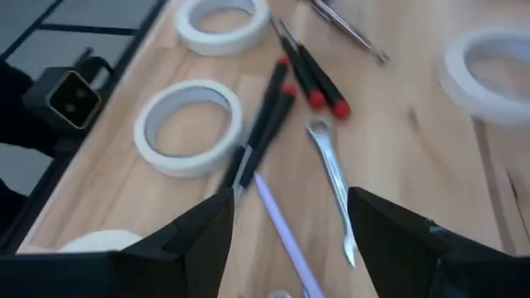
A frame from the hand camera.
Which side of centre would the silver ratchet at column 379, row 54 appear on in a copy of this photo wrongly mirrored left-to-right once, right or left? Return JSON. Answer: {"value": "left"}
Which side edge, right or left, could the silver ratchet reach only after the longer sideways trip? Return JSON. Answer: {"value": "left"}
